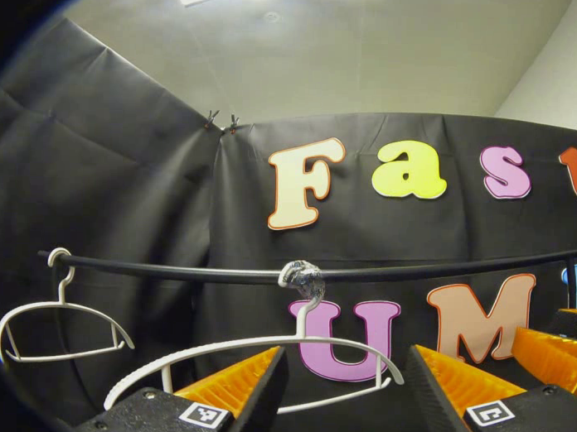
Operator: Give the depth of the surface at column 383, row 166 relative to the camera. (in centimetres)
Robot: Approx. 85.4 centimeters.
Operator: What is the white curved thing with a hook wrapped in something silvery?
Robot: It is a white clothes hanger.
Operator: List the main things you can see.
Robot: White hangers, a dark rail, colourful letters, a black backdrop, orange gripper fingers
Operator: Say the depth of the black rail seen at column 448, row 267. (in centimetres)
Robot: Approx. 25.3 centimeters.
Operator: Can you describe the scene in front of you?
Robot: I see a dark rail with white hangers on it and no clothes hanging from them. Behind it is a black sheet decorated with big colourful letters, with a pale ceiling above. My orange and black gripper fingers are at the bottom of the view.
Operator: How far away does the surface at column 244, row 98 sit from the point where this was shot (centimetres)?
Robot: Approx. 245.6 centimeters.
Operator: Determine the distance from the black rail seen at column 448, row 267 to the surface at column 489, row 346. (in centimetres)
Robot: Approx. 50.2 centimeters.
